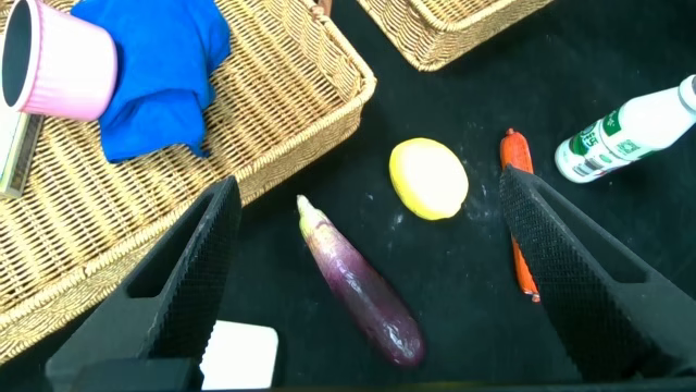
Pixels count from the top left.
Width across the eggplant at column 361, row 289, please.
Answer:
roughly 3.7 cm
